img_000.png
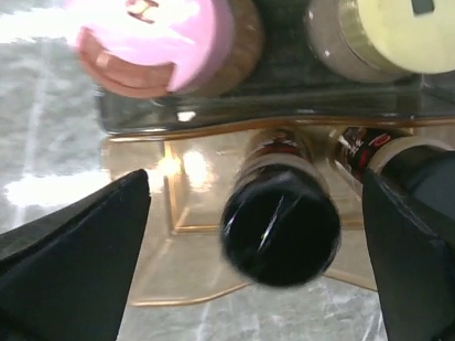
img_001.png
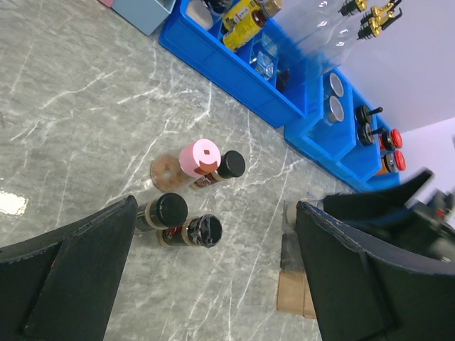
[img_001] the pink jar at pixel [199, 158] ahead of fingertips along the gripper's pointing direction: 16.4 centimeters
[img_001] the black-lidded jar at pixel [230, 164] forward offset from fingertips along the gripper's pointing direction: 18.3 centimeters
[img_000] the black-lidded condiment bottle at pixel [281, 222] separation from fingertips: 2.0 centimeters
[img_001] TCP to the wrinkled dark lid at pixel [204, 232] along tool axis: 7.9 centimeters
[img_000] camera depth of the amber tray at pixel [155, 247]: 26.2 centimeters
